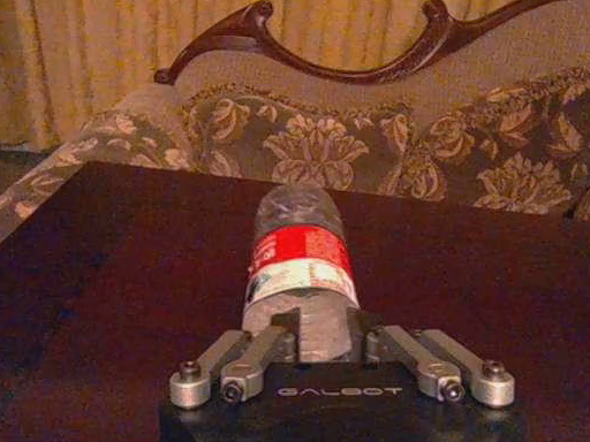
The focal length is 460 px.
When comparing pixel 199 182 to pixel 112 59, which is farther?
pixel 112 59

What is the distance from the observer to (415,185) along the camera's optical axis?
1409mm

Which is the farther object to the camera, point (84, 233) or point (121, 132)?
point (121, 132)

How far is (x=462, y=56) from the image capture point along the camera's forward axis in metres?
1.514

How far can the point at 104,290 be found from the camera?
0.305 meters

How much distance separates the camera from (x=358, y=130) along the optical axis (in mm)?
1389

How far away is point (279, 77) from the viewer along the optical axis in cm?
149.9

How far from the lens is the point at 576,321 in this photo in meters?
0.330

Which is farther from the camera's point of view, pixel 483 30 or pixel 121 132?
pixel 483 30

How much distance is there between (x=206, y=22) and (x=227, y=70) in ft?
2.080

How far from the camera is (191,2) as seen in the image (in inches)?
75.92

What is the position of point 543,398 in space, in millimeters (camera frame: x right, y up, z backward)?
(147, -106, -264)

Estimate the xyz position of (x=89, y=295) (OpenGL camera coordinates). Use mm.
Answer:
(-135, -49, -299)

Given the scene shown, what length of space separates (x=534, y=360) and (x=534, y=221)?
0.696ft

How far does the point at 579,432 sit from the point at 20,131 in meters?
2.501

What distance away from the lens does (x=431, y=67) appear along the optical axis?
1.541m

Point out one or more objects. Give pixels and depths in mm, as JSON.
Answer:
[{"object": "floral sofa", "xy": [415, 150], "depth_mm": 1424}]

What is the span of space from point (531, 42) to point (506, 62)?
10.1cm
